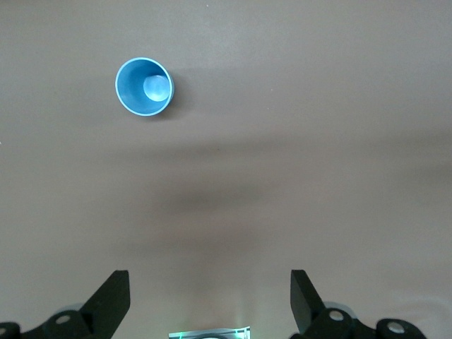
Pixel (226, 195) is 0.0in above the table.
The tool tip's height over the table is 14.4in.
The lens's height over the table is 19.8in.
